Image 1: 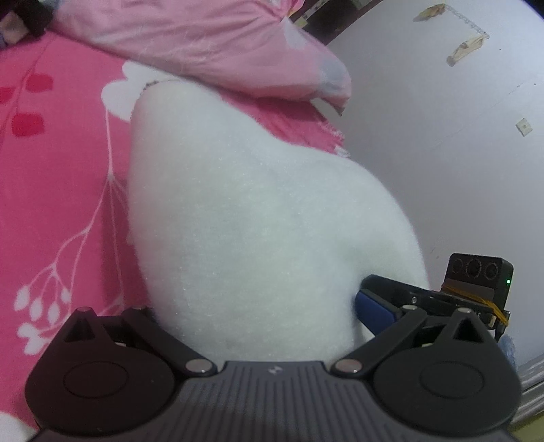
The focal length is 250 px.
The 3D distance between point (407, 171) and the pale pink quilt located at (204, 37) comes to 1.32 meters.
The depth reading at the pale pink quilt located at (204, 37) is 0.35 meters.
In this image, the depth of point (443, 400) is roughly 0.04 meters.
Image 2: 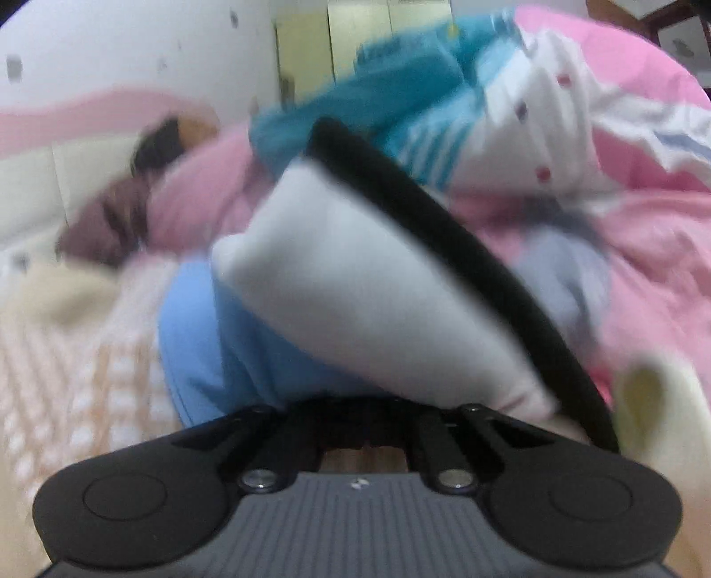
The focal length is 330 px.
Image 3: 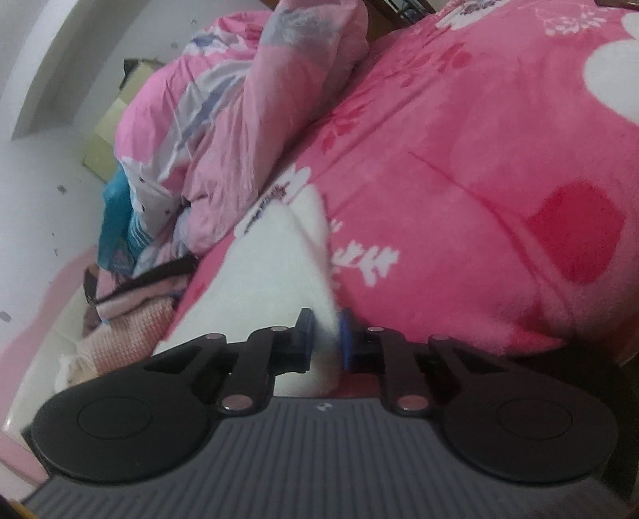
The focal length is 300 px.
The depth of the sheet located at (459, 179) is 0.17 meters.
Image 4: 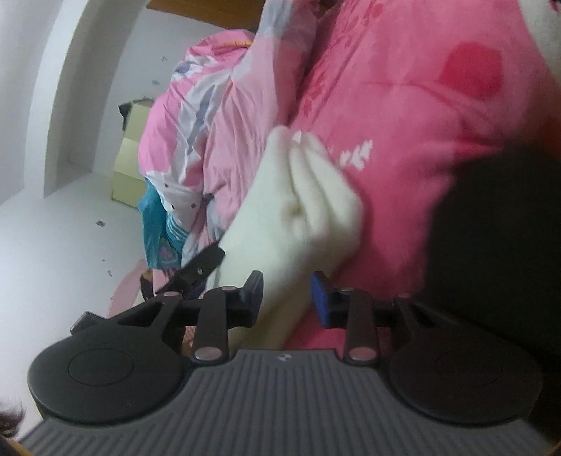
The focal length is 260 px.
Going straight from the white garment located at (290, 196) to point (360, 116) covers 0.12 meters.
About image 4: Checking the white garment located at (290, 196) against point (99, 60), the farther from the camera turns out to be point (99, 60).
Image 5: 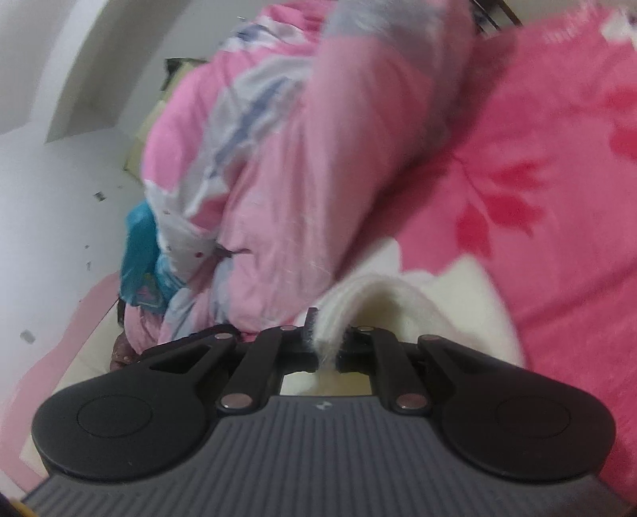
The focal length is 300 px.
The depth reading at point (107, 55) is 1.72 meters.
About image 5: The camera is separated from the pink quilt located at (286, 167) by 0.41 meters.
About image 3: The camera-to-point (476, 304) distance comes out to 0.12 meters.
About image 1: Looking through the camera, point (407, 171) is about 1.31 meters away.
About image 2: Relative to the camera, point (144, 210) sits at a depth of 0.56 meters.
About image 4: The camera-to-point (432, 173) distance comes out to 0.14 meters.
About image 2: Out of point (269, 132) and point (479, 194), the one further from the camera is point (269, 132).
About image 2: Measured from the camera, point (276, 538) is 0.04 meters away.
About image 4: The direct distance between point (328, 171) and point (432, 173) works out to 0.11 meters.
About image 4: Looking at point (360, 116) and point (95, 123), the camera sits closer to point (360, 116).
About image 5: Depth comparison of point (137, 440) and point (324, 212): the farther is point (324, 212).
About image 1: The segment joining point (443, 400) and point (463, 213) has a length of 1.45 meters.
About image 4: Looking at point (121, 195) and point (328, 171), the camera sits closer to point (328, 171).
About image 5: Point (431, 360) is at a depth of 0.07 meters.
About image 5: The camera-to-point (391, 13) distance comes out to 0.28 meters.
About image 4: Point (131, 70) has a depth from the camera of 2.16 meters.
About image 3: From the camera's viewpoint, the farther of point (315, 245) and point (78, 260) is point (78, 260).
